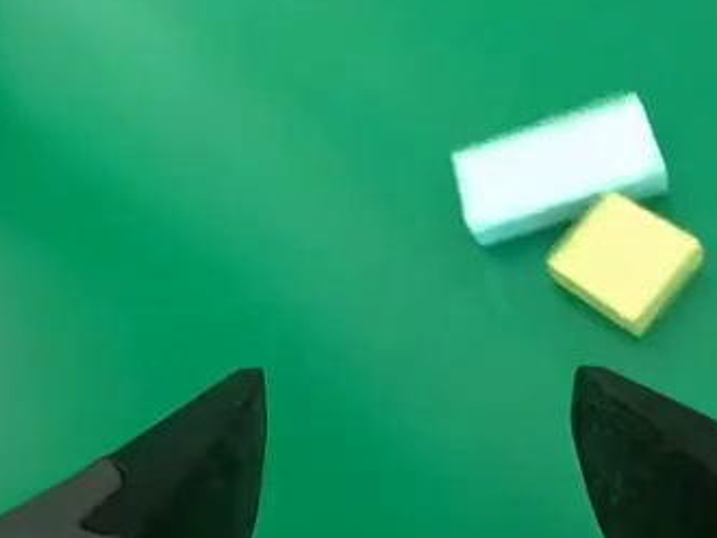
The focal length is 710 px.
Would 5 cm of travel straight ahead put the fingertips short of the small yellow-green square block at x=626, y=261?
Yes
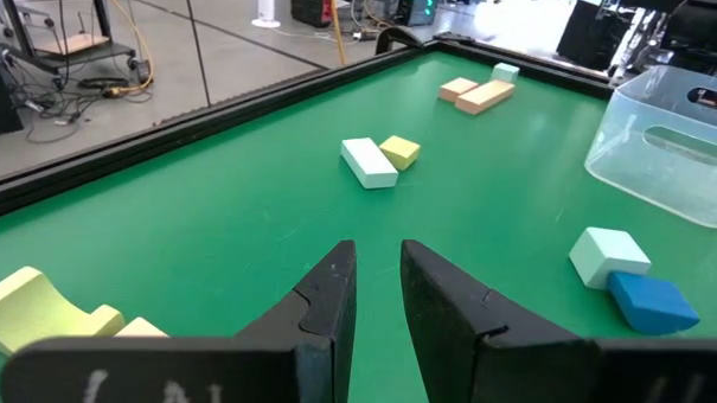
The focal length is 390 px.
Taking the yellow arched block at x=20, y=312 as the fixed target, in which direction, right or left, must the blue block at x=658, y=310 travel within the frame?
left
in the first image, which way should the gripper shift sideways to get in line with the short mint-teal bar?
right
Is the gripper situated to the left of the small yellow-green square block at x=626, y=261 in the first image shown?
Yes
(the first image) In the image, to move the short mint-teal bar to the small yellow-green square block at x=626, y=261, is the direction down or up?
down
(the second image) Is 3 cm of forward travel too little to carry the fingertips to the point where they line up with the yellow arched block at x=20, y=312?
Yes
